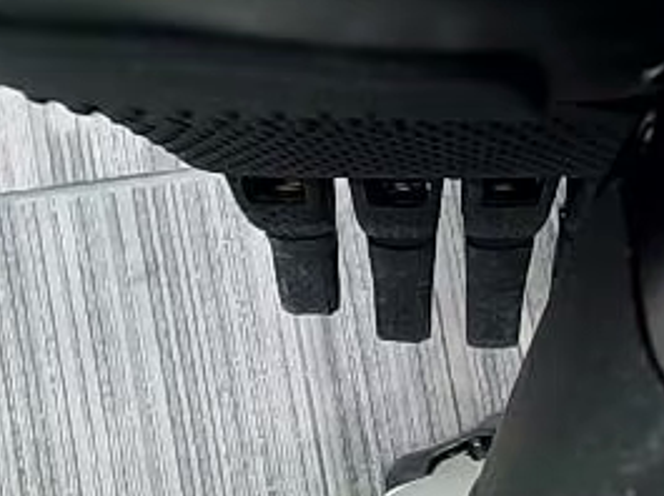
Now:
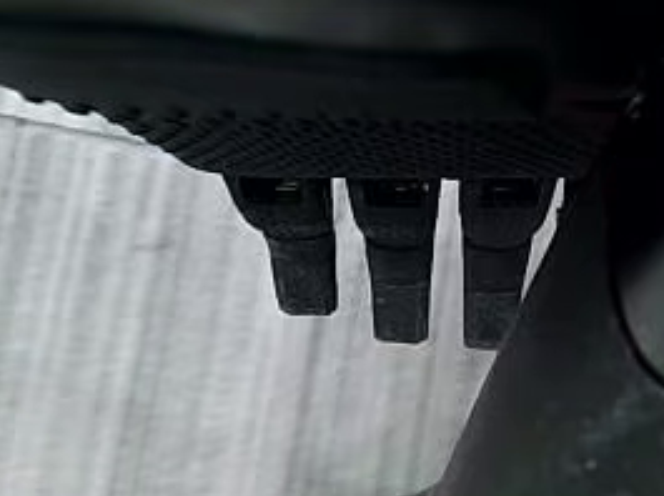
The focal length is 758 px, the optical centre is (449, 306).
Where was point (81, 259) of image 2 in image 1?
[83, 309]
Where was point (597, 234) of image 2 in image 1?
on the gripper
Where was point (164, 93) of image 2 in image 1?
on the gripper
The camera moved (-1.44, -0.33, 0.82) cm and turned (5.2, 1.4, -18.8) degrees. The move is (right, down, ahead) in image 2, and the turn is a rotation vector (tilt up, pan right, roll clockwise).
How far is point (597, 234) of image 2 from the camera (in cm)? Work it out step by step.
Same point in image 1: it moves with the camera, so can't triangulate
Depth by eye ~ 7.1 cm
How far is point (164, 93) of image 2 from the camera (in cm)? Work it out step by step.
Same point in image 1: it moves with the camera, so can't triangulate
Depth by eye ~ 6.4 cm
